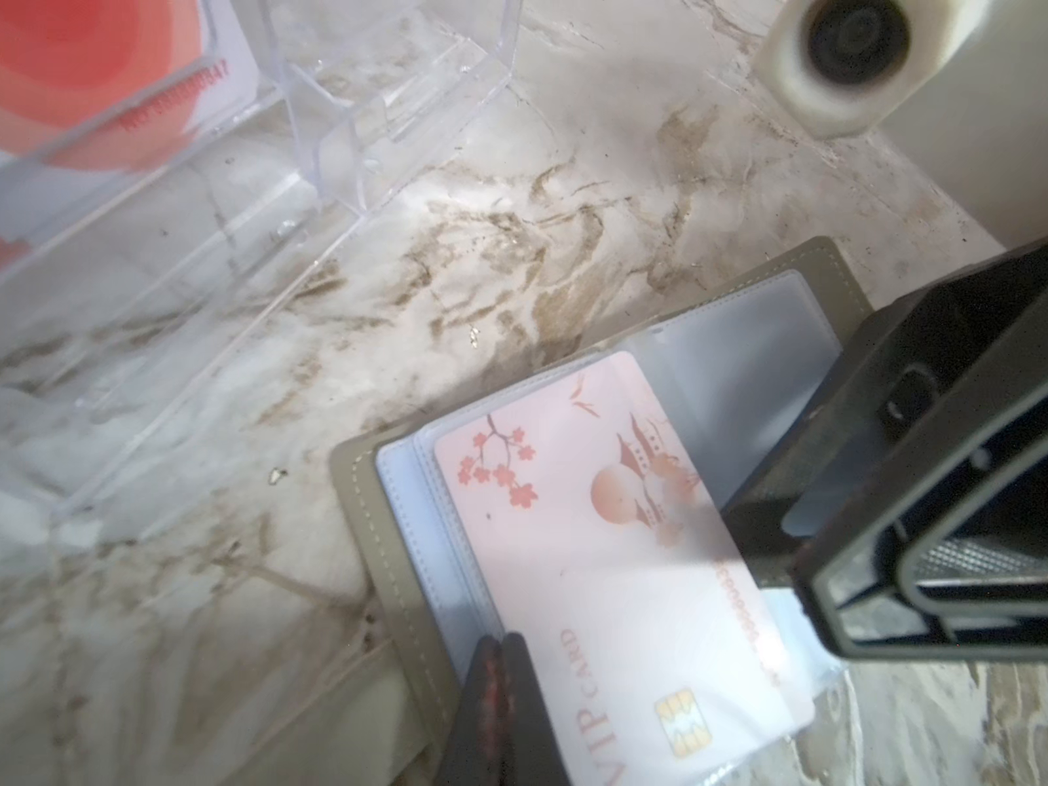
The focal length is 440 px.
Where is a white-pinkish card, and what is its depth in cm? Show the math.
Pixel: (614, 571)
Edge pixels: (522, 632), (727, 531)
Apparent span = √((727 - 522)² + (632 - 531)²) = 229 px
True span ≈ 5.0 cm
Distance from the camera = focal length × true span / apparent span = 440 × 5.0 / 229 = 9.6 cm
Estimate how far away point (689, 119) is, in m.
0.21
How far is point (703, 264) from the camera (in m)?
0.17
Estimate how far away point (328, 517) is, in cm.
10.1
